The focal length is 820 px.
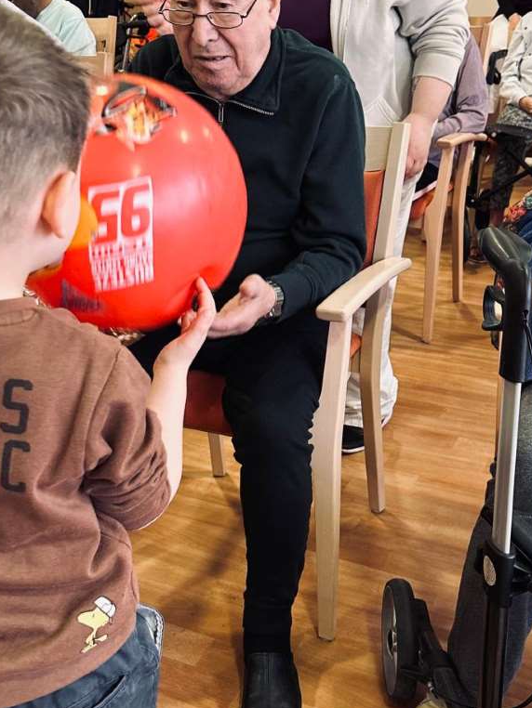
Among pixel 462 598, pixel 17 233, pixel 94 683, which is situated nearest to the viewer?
pixel 17 233

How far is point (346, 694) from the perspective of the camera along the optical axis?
148 cm

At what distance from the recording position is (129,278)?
3.12 feet

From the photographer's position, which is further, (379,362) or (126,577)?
(379,362)

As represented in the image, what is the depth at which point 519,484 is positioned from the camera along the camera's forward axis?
4.06 ft

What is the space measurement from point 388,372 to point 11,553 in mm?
1704

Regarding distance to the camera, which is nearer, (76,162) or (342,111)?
(76,162)

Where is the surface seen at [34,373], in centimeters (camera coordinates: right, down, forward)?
(-19, 2, 67)

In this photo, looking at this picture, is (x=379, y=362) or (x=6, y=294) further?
(x=379, y=362)

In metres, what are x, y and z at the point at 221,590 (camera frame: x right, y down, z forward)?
(-0.10, 0.51, 1.76)

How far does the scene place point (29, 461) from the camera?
677mm

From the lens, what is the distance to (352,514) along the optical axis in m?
2.00

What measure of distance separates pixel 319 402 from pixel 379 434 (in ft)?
1.56

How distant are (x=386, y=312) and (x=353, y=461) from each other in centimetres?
54

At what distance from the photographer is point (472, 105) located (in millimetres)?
3015

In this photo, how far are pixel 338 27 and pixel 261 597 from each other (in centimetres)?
123

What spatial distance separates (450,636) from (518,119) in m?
3.04

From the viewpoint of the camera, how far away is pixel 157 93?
3.38ft

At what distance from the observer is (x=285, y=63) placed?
1437 mm

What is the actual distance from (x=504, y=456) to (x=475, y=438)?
1.49 meters

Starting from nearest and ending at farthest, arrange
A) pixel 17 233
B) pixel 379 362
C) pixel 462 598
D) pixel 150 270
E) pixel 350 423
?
1. pixel 17 233
2. pixel 150 270
3. pixel 462 598
4. pixel 379 362
5. pixel 350 423

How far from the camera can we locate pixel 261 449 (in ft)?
4.54

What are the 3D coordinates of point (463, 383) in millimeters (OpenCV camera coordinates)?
(653, 98, 2675)
